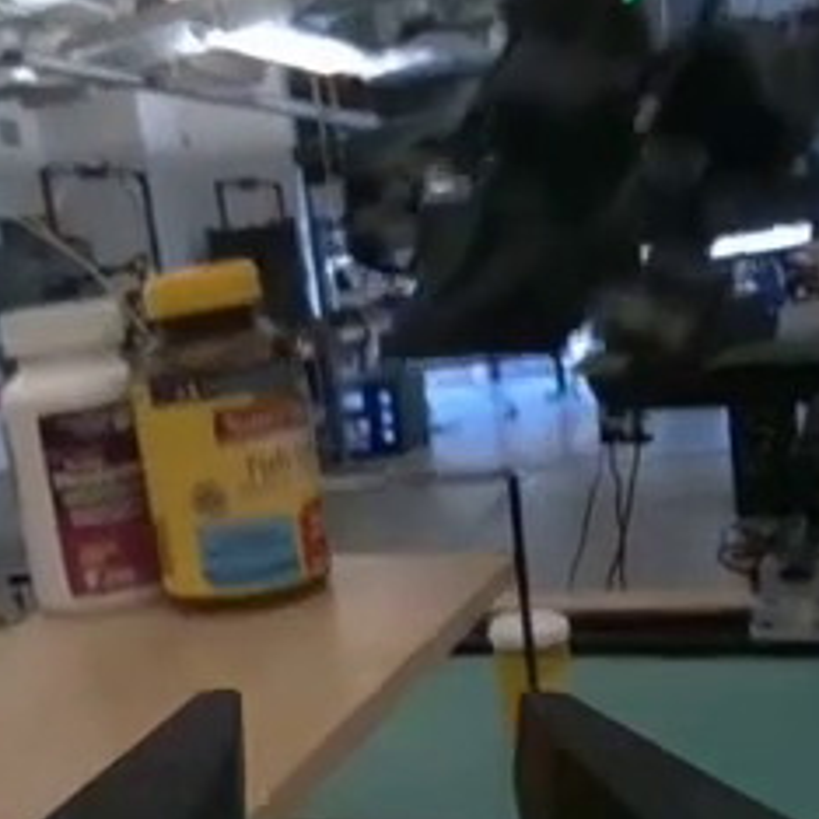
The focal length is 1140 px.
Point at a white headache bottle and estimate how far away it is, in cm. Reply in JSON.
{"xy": [64, 400], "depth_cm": 46.5}
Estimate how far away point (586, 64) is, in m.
0.435
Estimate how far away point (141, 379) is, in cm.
44.4
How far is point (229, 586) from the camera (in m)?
0.451
